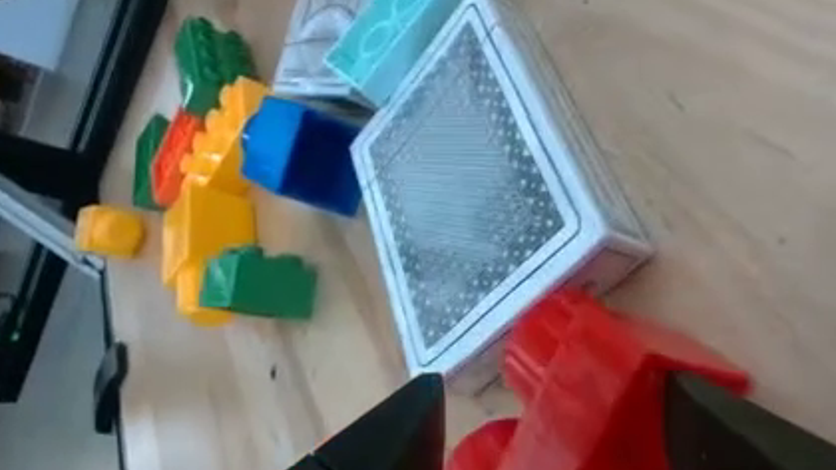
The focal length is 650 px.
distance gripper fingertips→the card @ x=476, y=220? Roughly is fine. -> 0.06 m
